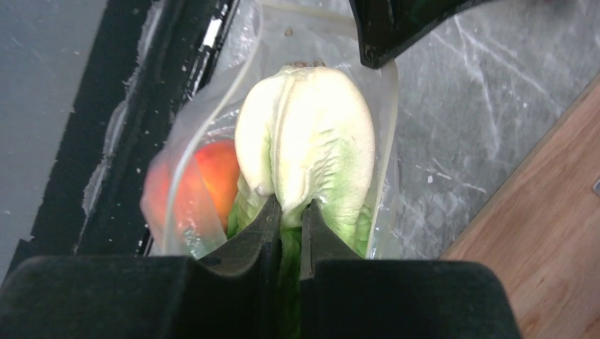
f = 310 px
Quick one: pixel column 485, row 150 nearer the lens than pixel column 357, row 227? Answer in JSON. -> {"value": false}
Estimate the true distance between pixel column 528, row 306 and pixel column 508, row 250. [meters] Answer in JSON. -> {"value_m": 0.063}
What's the depth of pixel column 528, row 306 in this frame (meters)? Answer in JSON. -> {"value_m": 0.317}
What's the depth of pixel column 528, row 196 in this frame (meters)? Answer in JSON. -> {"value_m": 0.314}
In this picture, how far from the camera is pixel column 149, row 59 (meters)? Answer in JSON. -> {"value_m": 0.318}
